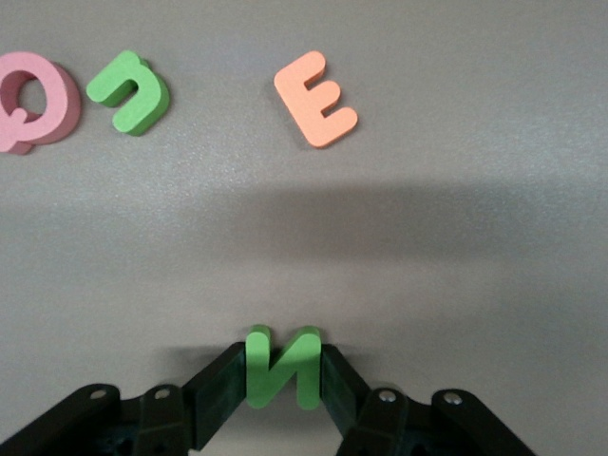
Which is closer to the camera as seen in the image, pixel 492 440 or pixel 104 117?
pixel 492 440

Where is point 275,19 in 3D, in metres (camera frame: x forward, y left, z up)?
(0.140, 0.012, 0.081)

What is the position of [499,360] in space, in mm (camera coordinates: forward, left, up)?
(151, -80, -53)

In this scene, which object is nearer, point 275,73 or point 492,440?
point 492,440

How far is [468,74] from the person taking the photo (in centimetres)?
14.1

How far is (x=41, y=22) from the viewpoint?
0.464 feet

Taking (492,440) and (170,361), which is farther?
(170,361)

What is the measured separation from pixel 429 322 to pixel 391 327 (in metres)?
0.02

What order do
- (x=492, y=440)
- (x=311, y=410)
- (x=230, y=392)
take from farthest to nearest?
1. (x=311, y=410)
2. (x=230, y=392)
3. (x=492, y=440)

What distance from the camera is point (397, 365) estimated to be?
0.15 metres

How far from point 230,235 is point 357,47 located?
8.8cm

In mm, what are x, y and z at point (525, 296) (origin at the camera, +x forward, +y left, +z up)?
(149, -89, -26)

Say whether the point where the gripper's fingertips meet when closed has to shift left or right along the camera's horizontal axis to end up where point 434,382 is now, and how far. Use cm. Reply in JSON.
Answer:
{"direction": "right", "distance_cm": 6.3}

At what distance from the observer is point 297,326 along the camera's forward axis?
15.1cm

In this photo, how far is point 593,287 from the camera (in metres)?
0.15

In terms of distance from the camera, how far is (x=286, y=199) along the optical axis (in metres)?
0.15

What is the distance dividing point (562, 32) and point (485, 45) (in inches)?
1.15

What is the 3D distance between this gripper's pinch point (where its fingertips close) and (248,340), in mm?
33

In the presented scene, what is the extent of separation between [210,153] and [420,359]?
0.12 metres

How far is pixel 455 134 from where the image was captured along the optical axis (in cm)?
14.3

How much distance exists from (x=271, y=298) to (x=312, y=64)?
9.1 cm

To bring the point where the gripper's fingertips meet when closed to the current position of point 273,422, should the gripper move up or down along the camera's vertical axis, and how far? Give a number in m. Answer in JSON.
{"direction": "down", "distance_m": 0.018}

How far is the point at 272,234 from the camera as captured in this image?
0.15 m

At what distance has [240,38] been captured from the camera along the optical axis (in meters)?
0.14

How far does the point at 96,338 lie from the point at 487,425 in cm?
14.7

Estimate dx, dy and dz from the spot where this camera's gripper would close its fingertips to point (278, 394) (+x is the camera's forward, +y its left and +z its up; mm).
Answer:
(-10, 1, -6)

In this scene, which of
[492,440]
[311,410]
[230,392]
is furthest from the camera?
[311,410]
